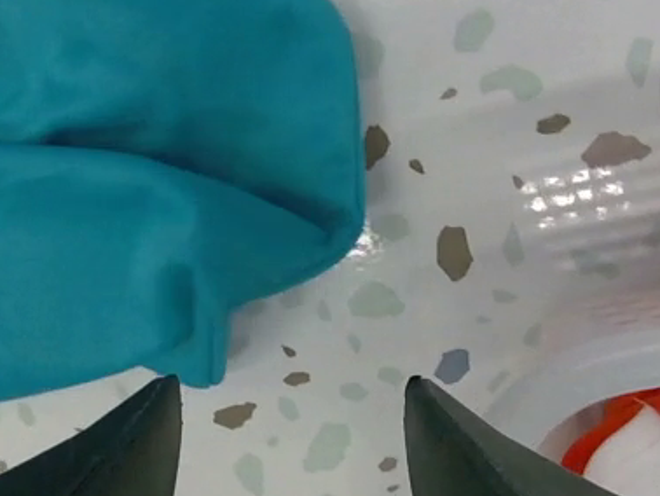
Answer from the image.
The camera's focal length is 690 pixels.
Operator: For this image, is the camera closer to the surface at [606, 453] or not, when compared with the surface at [280, 379]? Yes or no?
Robot: yes
Operator: Who is nearer to the camera, the surface at [465, 468] or the surface at [458, 376]?
Robot: the surface at [465, 468]
Operator: Find the real distance, not the image one, between the surface at [212, 98] and the surface at [556, 151]. Give it in cm.
Robot: 11 cm
Operator: How far off is the surface at [556, 151] from whoever took this picture (cm)?
Robot: 24 cm
